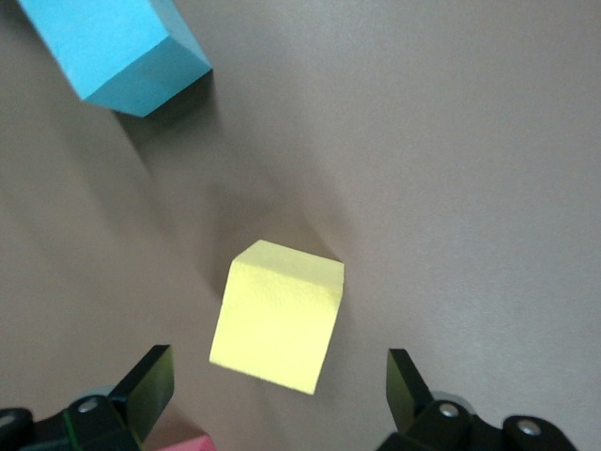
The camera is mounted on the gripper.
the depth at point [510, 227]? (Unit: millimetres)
From where the picture was taken, point [510, 227] is about 228 millimetres away.
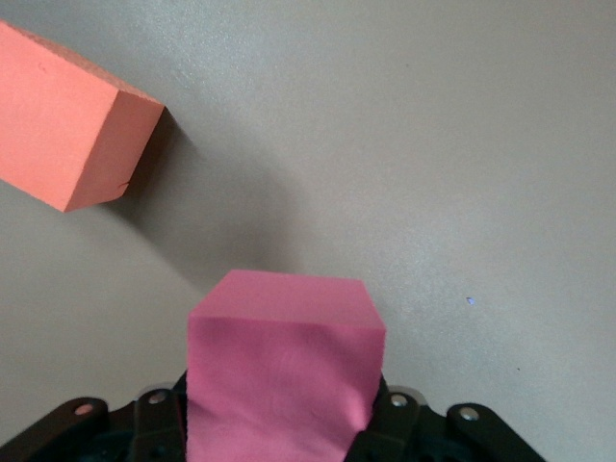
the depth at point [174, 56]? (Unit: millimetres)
From where the picture was taken, point [174, 56] is about 212 millimetres away.
